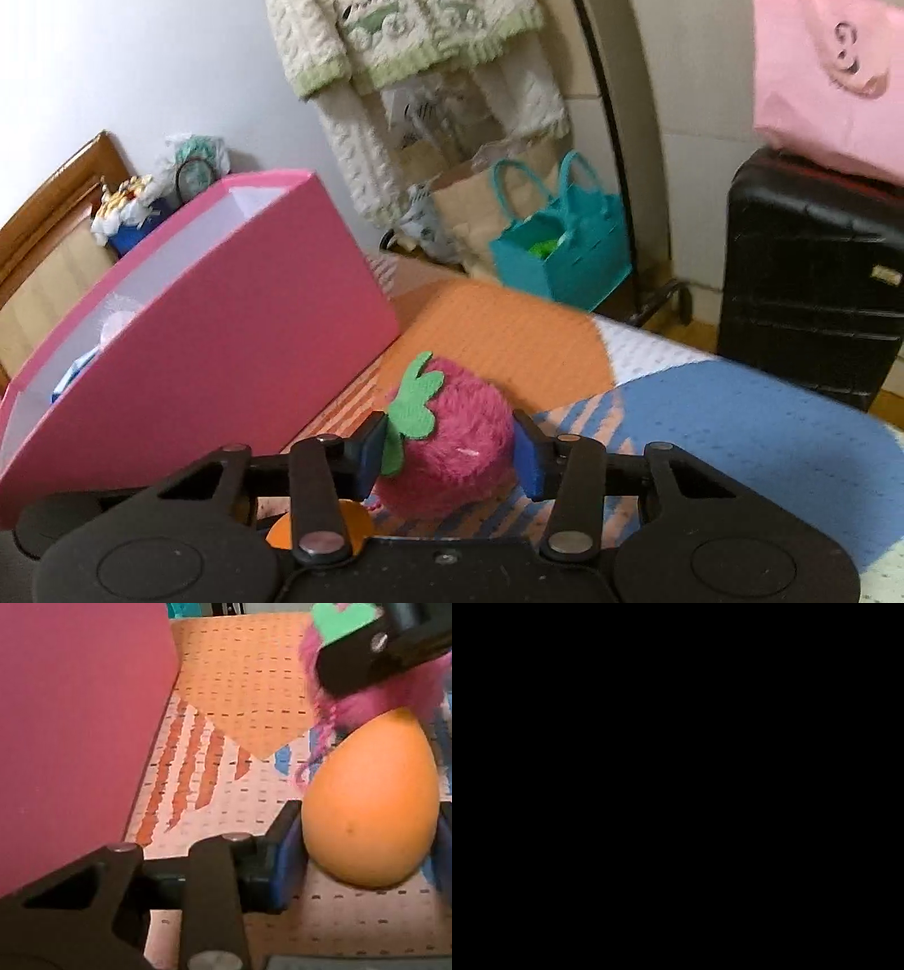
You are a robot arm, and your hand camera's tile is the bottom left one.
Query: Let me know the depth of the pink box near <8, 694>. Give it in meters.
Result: Maybe 0.121 m.
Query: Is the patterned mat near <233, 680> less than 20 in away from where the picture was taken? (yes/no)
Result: yes
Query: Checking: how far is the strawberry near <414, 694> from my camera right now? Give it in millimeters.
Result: It's about 151 mm away.
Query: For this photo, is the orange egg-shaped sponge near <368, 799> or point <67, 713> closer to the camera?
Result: The orange egg-shaped sponge near <368, 799> is closer.
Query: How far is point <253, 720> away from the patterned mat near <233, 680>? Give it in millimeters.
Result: Best guess: 33 mm.
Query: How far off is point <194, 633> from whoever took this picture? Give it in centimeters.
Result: Estimated at 28.4 cm.
